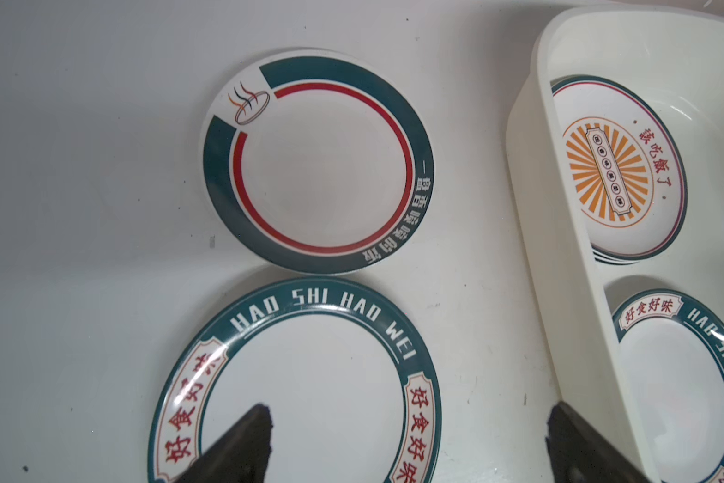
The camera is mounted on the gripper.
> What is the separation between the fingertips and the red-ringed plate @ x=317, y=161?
roughly 21.2 cm
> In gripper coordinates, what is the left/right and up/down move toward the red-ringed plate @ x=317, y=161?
7.2 cm left; 2.6 cm up
